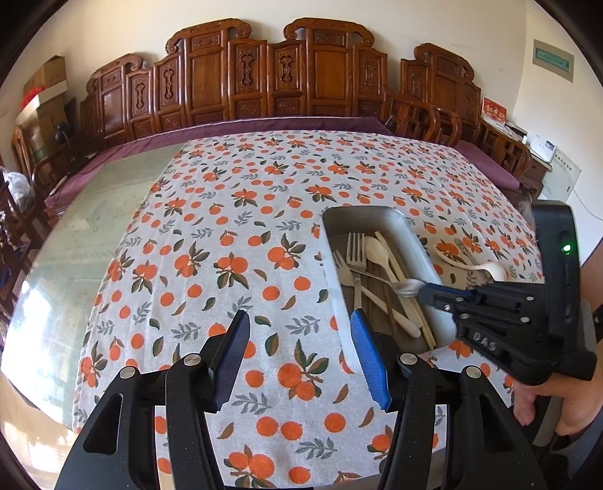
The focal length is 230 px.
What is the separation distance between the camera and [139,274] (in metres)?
0.287

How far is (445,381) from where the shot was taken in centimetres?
6.6

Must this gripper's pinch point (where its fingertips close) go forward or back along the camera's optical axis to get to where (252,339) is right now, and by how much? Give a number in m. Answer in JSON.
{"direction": "forward", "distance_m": 0.109}

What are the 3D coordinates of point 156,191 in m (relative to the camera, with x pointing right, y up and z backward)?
(-0.324, 0.145, -0.432)

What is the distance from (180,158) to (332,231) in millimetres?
492

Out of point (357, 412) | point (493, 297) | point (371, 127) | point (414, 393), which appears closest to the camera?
point (414, 393)

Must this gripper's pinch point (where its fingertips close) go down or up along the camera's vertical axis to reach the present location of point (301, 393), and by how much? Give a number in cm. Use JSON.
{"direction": "down", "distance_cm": 10.2}

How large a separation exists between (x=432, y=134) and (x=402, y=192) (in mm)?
572

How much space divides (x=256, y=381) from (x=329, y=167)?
17.59 inches

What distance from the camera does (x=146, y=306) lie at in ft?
0.837

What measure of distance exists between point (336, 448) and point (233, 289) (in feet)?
0.719

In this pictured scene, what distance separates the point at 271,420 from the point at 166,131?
1528mm

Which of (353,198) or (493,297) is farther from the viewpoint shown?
(353,198)

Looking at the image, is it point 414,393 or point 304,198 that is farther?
point 304,198

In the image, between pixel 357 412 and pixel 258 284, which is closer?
pixel 357 412

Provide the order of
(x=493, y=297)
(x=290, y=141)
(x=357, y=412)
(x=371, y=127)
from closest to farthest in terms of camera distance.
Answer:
1. (x=493, y=297)
2. (x=357, y=412)
3. (x=290, y=141)
4. (x=371, y=127)

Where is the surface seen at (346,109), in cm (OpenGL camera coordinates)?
(26.5, 85.4, -113.8)

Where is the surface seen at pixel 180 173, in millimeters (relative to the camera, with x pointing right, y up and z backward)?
(-290, 198, -478)

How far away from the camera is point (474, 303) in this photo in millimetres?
147

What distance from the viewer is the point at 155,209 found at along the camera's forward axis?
1.281ft

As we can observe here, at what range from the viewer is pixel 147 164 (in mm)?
535

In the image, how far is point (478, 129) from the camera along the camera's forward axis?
1120 mm

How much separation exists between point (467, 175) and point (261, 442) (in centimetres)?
80.4

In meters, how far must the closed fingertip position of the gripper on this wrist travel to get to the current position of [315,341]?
0.126

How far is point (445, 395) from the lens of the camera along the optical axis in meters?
0.062

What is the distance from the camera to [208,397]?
6.5 centimetres

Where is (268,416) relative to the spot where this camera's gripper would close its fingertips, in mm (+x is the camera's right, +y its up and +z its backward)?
(-32, -121, -55)
